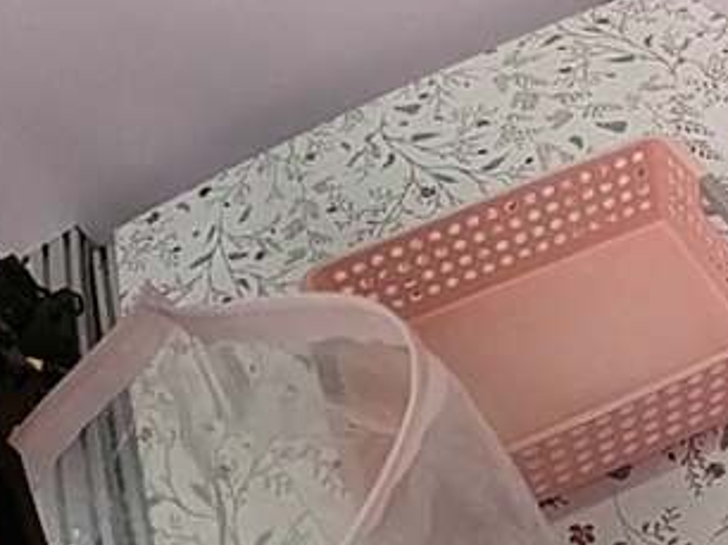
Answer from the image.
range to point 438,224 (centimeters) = 57.9
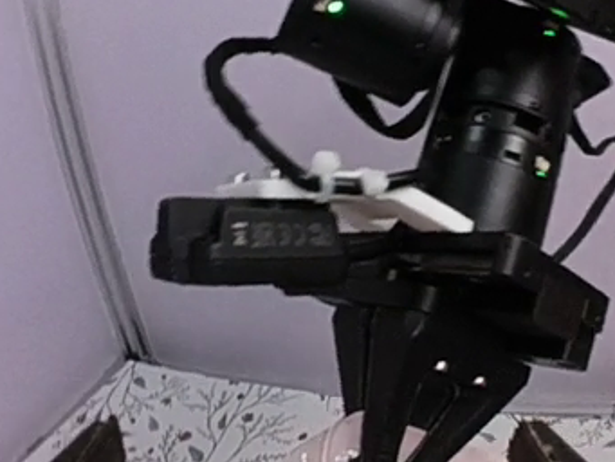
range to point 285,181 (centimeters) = 16.8
